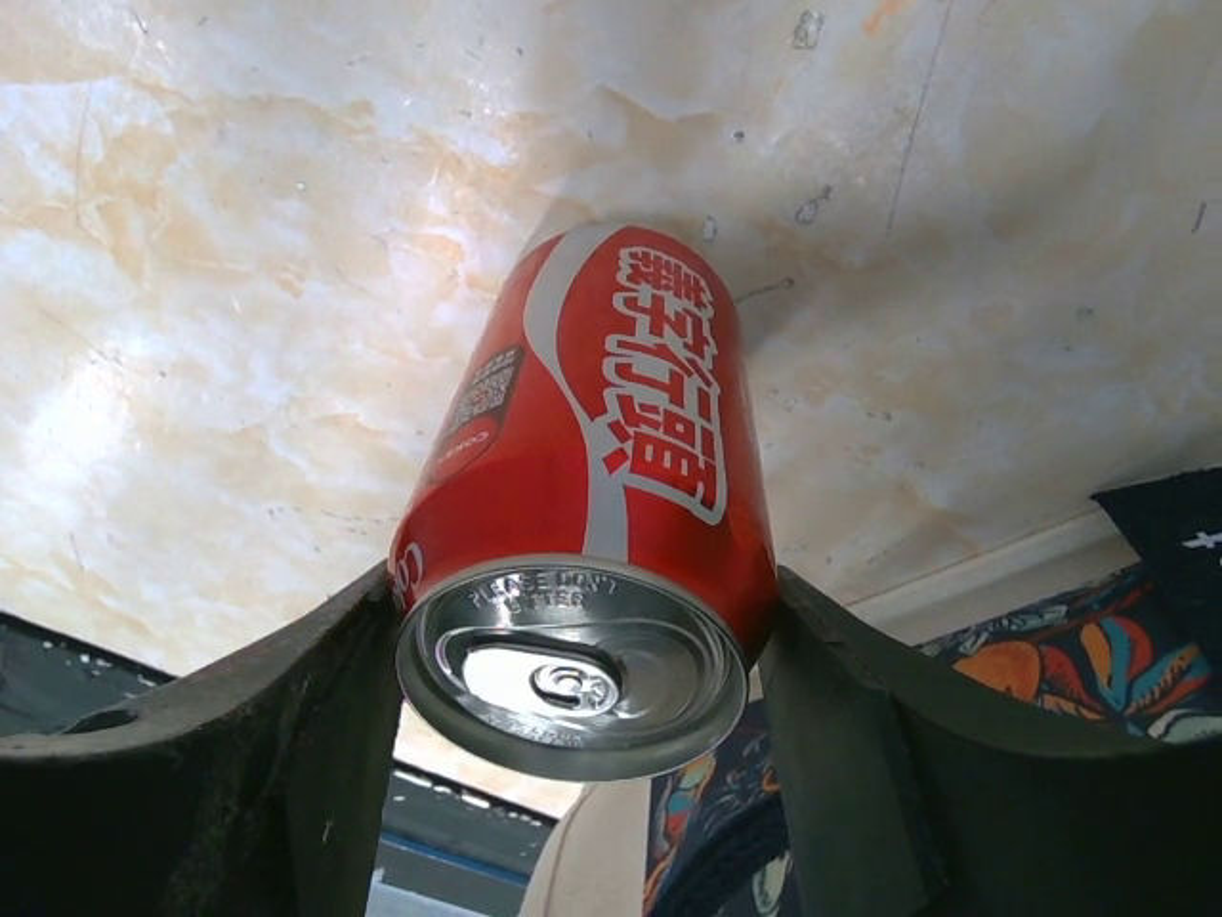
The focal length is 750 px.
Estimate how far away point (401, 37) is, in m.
0.163
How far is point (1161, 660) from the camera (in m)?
0.181
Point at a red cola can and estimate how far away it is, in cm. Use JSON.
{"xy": [583, 568], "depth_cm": 10.3}
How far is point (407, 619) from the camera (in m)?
0.112
